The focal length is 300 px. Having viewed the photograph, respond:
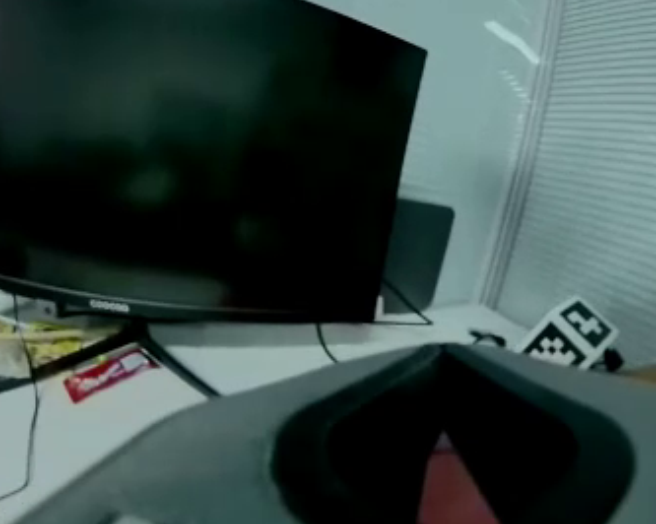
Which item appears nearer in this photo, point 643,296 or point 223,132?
point 223,132

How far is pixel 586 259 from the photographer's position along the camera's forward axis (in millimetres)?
520

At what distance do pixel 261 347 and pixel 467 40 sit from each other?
75.4 centimetres

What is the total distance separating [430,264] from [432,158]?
23.6 cm

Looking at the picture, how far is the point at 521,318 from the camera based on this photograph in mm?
693

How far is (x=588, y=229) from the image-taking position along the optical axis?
20.12 inches

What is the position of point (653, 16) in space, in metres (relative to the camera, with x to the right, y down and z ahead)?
(0.715, -0.555, 0.259)

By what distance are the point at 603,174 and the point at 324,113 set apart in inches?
25.29

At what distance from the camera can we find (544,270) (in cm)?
62.5

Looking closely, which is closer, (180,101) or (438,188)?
(180,101)

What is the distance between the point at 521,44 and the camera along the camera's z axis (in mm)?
525

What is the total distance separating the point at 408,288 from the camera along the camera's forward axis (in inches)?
24.27

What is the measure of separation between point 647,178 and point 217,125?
77.4 cm

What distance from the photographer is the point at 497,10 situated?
0.48 meters

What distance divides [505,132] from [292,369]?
713 millimetres

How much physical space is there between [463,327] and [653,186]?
0.54 m

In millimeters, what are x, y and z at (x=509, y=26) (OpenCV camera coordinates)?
(420, -590, 498)

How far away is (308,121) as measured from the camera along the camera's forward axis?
314mm

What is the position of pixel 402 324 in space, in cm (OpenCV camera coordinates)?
(15.8, 14.0, 64.8)

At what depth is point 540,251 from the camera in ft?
2.08

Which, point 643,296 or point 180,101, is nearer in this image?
point 180,101
